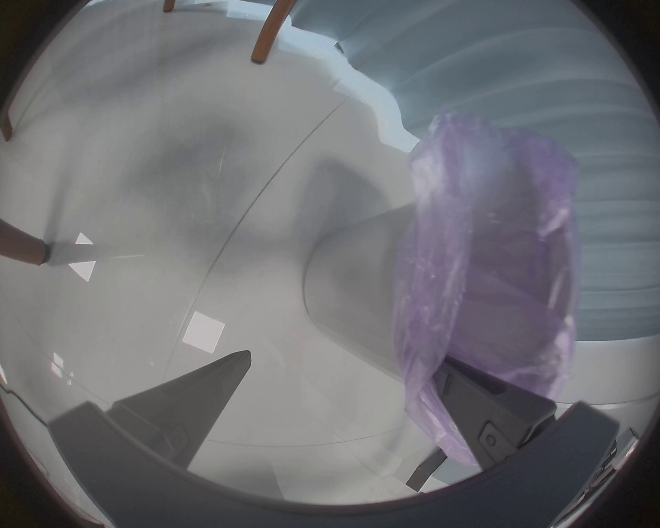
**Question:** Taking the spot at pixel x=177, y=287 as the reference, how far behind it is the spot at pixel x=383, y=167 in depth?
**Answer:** Along the optical axis, the spot at pixel x=383, y=167 is offset behind the spot at pixel x=177, y=287 by 200 mm.

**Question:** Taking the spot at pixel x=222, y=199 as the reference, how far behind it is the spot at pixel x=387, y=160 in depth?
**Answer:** Along the optical axis, the spot at pixel x=387, y=160 is offset behind the spot at pixel x=222, y=199 by 185 mm.

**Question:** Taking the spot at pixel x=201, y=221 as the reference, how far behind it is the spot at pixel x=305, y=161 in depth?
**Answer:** Along the optical axis, the spot at pixel x=305, y=161 is offset behind the spot at pixel x=201, y=221 by 78 mm.

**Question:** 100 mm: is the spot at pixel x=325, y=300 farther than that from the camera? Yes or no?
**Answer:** Yes

